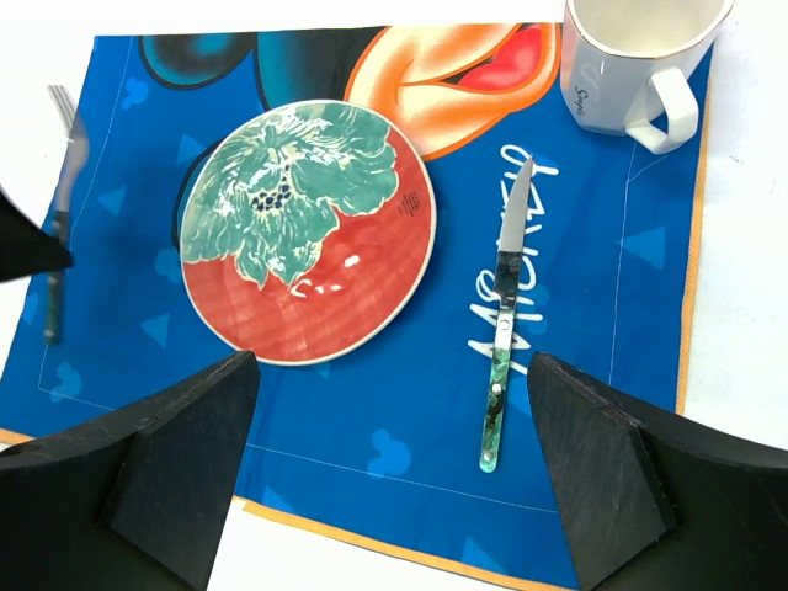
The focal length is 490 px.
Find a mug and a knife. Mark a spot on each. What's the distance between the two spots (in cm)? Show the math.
Mug: pixel (634, 63), depth: about 25.9 cm
Knife: pixel (504, 309), depth: about 35.0 cm
Gap in the image plane: about 14.4 cm
Depth gap = 35.0 - 25.9 = 9.1 cm
Distance = sqrt(gap in the image plane^2 + depth gap^2) = sqrt(14.4^2 + 9.1^2) = 17.0 cm
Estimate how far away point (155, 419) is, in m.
0.091
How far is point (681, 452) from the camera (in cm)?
7.0
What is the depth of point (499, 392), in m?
0.339
